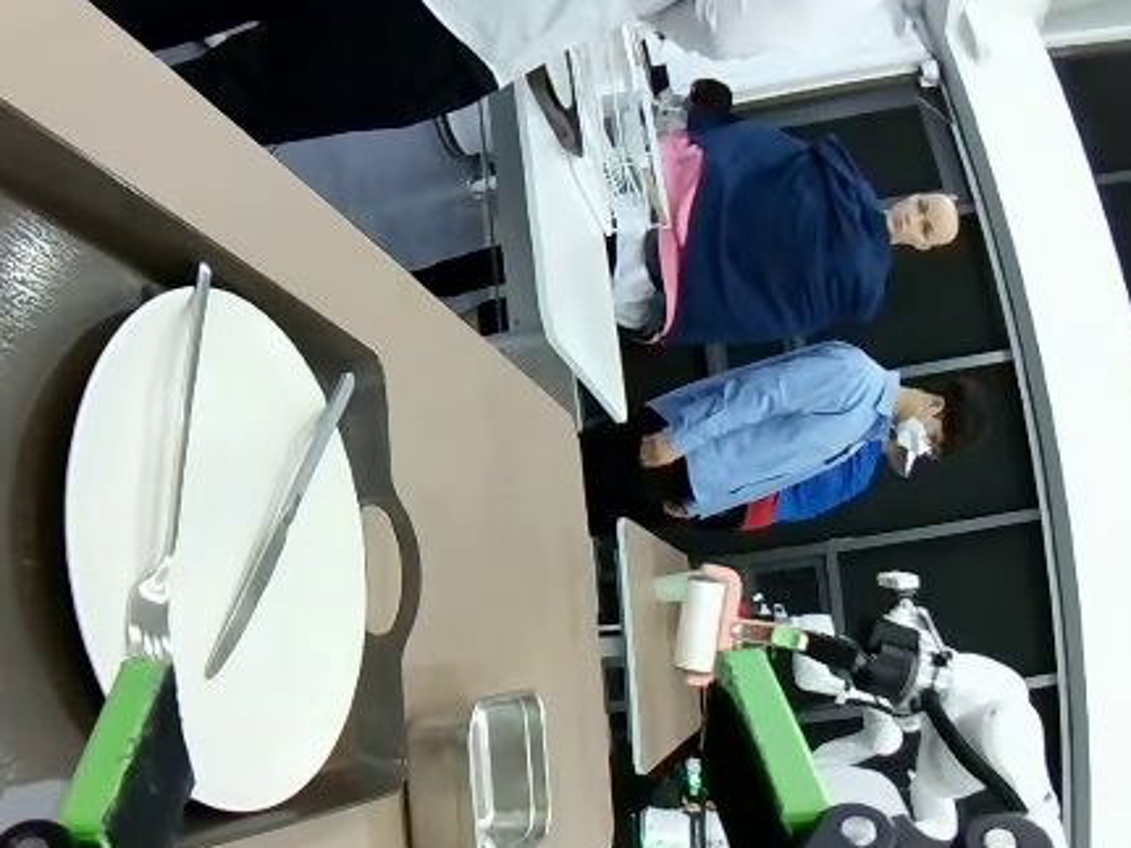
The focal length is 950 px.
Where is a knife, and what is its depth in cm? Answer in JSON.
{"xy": [268, 550], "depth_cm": 48.6}
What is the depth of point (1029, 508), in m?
3.789
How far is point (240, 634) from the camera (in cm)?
45.2
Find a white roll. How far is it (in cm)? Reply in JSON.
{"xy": [707, 597], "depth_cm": 102.6}
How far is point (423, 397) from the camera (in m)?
0.776
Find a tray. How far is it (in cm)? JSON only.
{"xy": [30, 253], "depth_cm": 37.3}
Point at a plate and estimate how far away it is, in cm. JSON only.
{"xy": [263, 725], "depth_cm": 45.2}
